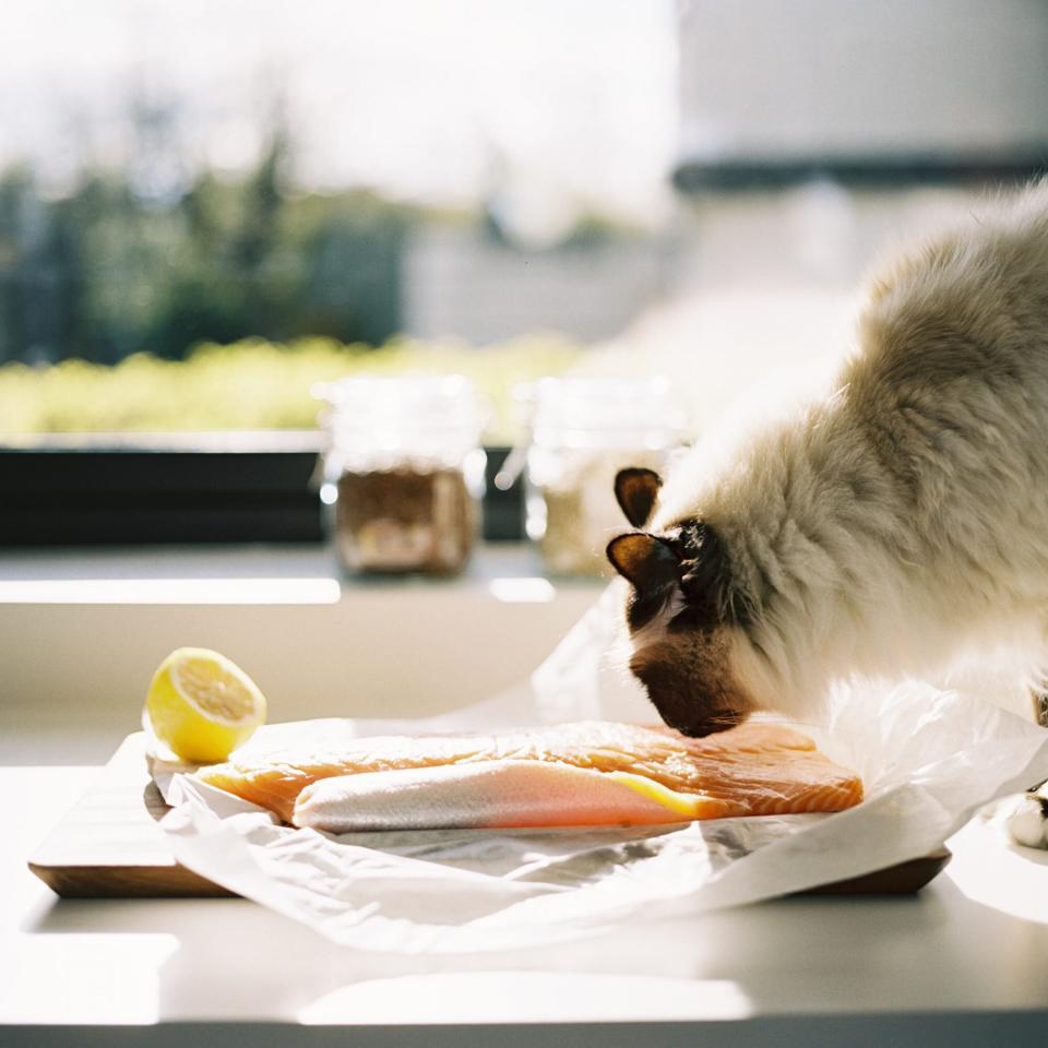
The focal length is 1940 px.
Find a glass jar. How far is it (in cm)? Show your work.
Position in the image: (404, 472)
Endpoints: (397, 378), (408, 570)
Size in the image = sqrt((408 - 397)^2 + (570 - 378)^2) = 192 px
True size ≈ 12.3 cm
Distance = focal length * true size / size in the image = 1940 * 12.3 / 192 = 124.3 cm
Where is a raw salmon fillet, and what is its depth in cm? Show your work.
Position in the image: (545, 776)
Endpoints: (206, 782), (856, 776)
Size in the image = sqrt((856 - 206)^2 + (782 - 776)^2) = 650 px
True size ≈ 31.7 cm
Distance = focal length * true size / size in the image = 1940 * 31.7 / 650 = 94.6 cm
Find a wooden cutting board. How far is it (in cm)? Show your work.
Position in the image: (147, 862)
Endpoints: (43, 843), (933, 876)
Size in the image = sqrt((933 - 43)^2 + (876 - 843)^2) = 891 px
True size ≈ 40.8 cm
Distance = focal length * true size / size in the image = 1940 * 40.8 / 891 = 88.8 cm
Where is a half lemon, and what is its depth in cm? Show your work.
Position in the image: (203, 705)
Endpoints: (156, 670), (248, 738)
Size in the image = sqrt((248 - 156)^2 + (738 - 670)^2) = 114 px
True size ≈ 6.0 cm
Distance = focal length * true size / size in the image = 1940 * 6.0 / 114 = 102.1 cm
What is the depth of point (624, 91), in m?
1.40
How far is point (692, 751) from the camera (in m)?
1.00
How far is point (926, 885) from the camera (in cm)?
89.7
